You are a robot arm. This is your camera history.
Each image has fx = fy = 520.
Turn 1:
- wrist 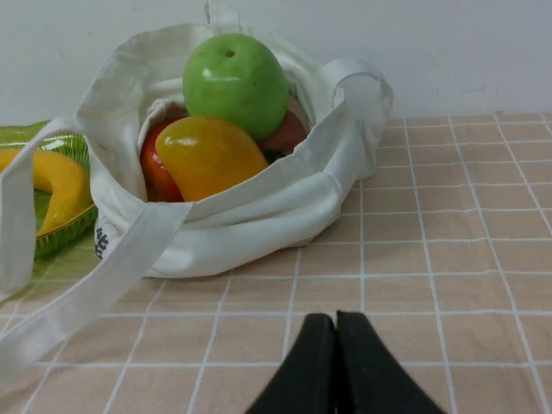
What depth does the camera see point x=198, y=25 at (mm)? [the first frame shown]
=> Roughly 465 mm
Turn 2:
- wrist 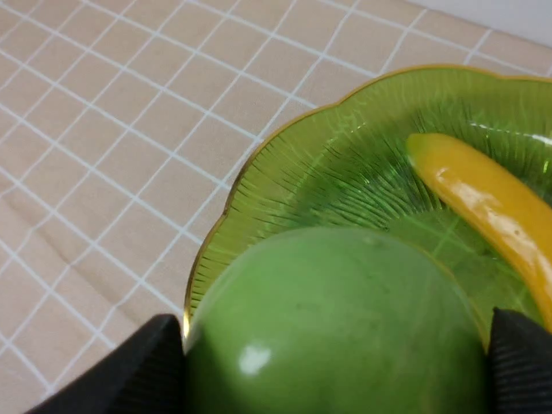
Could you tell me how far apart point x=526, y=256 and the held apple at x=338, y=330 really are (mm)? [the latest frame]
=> Roughly 175 mm
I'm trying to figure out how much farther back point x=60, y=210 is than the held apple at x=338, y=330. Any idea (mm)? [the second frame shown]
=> Roughly 293 mm
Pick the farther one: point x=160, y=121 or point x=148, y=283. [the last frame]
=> Point x=160, y=121
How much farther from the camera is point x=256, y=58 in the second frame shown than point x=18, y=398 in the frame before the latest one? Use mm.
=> 78 mm
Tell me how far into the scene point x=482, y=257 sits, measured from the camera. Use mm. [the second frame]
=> Roughly 272 mm
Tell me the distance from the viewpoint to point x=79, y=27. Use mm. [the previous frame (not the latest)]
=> Roughly 569 mm
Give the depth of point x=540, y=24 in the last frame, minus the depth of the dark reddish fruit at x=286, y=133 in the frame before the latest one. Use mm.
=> -114 mm
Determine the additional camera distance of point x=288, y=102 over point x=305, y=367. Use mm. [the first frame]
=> Roughly 365 mm
